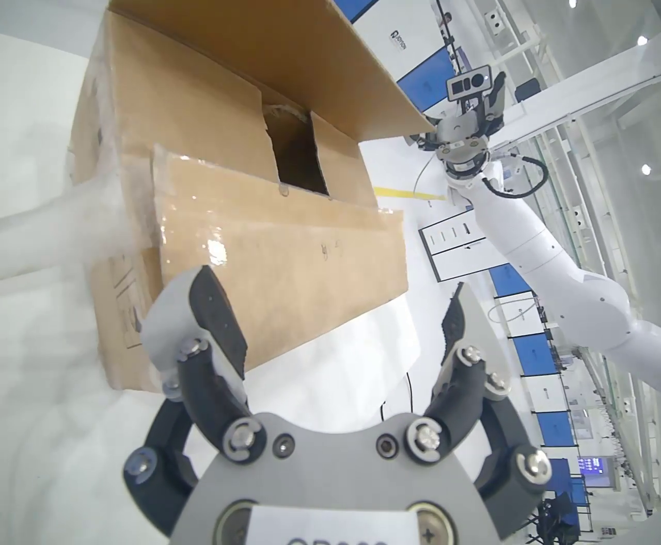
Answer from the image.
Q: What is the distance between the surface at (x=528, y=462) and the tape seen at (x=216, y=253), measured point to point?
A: 156 millimeters
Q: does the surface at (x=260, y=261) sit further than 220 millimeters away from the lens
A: no
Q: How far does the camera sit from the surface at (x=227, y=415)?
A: 68 millimeters
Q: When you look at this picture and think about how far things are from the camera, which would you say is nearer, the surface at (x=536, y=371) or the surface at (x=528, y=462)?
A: the surface at (x=528, y=462)
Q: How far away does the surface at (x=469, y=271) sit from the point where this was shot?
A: 2890 millimeters
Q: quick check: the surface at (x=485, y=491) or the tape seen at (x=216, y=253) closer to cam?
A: the surface at (x=485, y=491)
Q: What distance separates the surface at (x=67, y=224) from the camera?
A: 215 millimeters
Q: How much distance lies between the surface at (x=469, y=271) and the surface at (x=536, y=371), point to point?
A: 3802 millimeters
